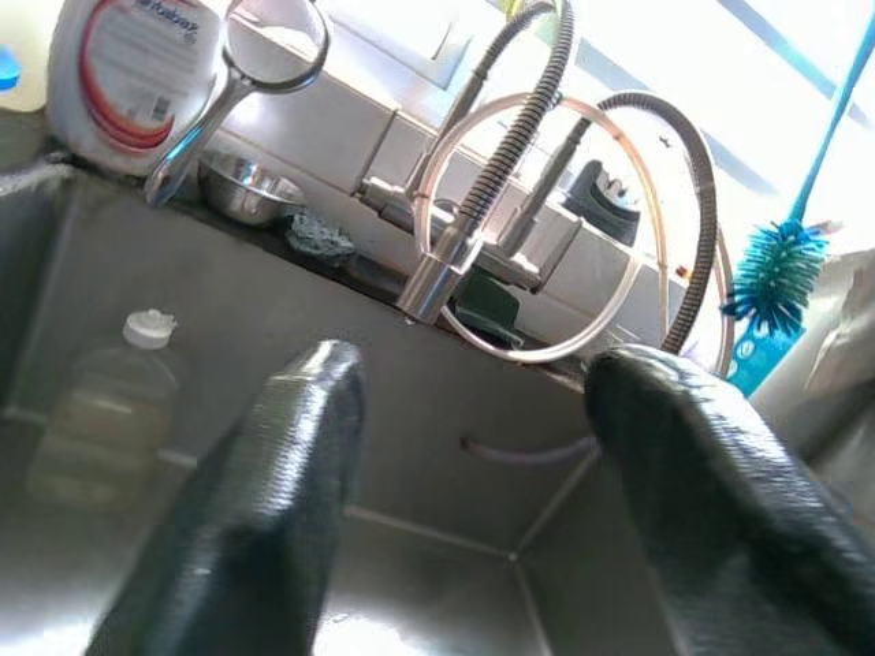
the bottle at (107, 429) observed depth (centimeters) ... 39.3
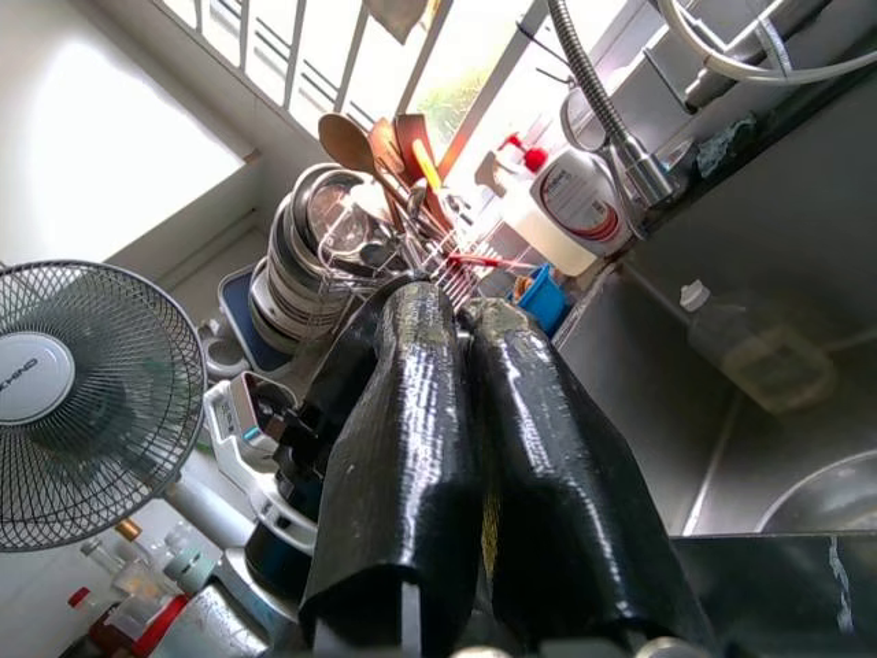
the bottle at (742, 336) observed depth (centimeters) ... 54.7
